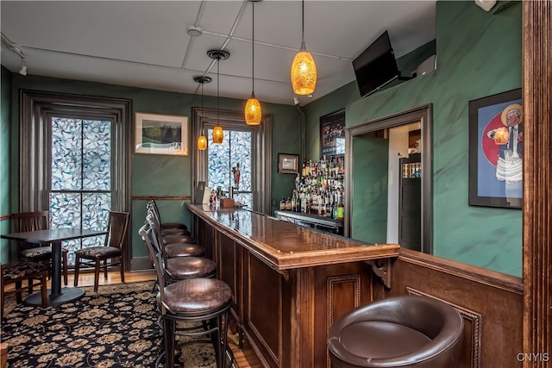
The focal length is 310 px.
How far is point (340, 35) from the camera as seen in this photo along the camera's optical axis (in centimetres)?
312

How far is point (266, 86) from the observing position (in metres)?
4.77

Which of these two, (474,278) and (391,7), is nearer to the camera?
(474,278)

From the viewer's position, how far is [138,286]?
407cm

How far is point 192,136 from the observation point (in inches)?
204

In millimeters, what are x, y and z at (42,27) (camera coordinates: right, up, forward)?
(-2207, 1485, 2969)

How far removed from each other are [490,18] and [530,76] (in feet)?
4.92

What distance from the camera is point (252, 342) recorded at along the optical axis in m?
2.33

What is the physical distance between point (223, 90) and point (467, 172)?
3.71 metres

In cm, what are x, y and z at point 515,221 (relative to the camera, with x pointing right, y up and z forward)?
(161, -26, 212)

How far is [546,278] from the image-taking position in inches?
43.3

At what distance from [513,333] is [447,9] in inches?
96.2

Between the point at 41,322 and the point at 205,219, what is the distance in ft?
5.97

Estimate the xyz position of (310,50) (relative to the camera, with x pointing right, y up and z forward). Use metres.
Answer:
(0.38, 1.47, 3.46)

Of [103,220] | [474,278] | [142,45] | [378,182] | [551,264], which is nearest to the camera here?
[551,264]

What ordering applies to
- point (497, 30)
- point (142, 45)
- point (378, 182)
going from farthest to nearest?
point (378, 182)
point (142, 45)
point (497, 30)

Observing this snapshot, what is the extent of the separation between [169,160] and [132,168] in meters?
0.56

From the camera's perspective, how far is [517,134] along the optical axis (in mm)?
2096

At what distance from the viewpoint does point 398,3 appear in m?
2.57

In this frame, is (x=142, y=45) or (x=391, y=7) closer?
(x=391, y=7)

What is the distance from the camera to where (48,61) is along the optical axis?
3828 millimetres

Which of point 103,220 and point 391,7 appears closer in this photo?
point 391,7

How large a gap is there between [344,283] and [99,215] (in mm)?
4402
